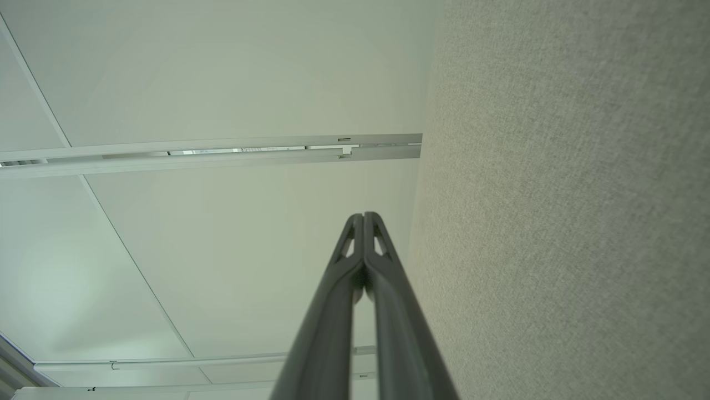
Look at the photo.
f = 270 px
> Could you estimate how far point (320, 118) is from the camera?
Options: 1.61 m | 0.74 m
0.74 m
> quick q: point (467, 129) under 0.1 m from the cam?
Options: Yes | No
No
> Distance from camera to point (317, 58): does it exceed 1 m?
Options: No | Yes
No
